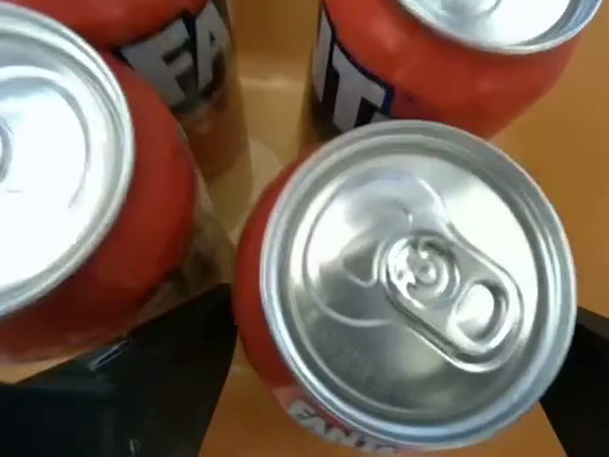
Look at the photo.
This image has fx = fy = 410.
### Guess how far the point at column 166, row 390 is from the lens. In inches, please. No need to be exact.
approx. 3 in

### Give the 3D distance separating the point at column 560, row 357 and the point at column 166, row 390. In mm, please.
approx. 67 mm

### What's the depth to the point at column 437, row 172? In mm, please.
approx. 72 mm

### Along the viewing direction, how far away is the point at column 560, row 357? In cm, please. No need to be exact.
approx. 7 cm

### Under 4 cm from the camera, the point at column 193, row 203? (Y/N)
N

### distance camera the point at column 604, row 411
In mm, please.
approx. 68 mm

